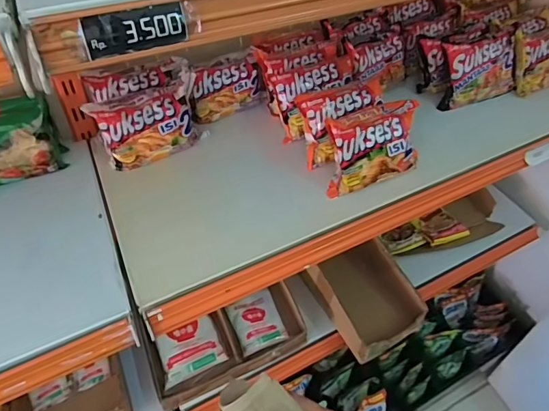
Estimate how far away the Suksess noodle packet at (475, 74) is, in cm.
80.1
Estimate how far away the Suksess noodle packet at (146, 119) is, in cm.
66.2
